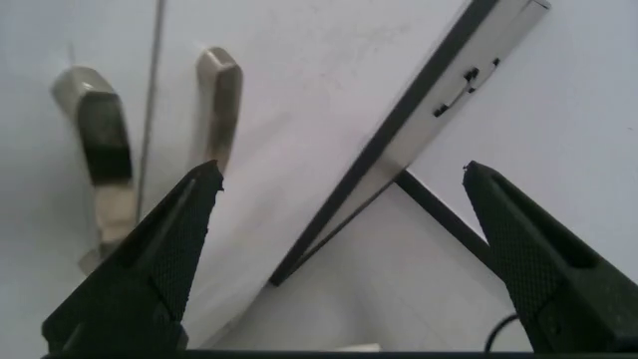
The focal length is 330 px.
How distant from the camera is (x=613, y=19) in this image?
676 mm
